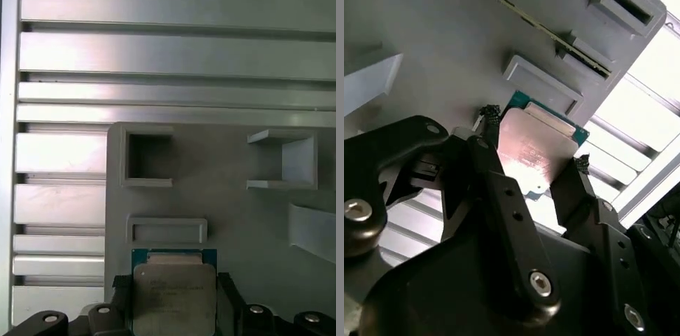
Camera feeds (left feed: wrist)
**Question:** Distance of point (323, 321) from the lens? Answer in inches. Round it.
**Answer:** around 4 in

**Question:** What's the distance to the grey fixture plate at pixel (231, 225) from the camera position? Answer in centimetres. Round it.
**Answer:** around 23 cm

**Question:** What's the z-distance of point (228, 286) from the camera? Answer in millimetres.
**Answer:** around 140 mm

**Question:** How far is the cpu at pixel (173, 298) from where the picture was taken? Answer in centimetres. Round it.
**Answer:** around 15 cm

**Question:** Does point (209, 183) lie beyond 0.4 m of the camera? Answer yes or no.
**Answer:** no

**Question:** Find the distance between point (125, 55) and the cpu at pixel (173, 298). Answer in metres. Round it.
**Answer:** around 0.18 m

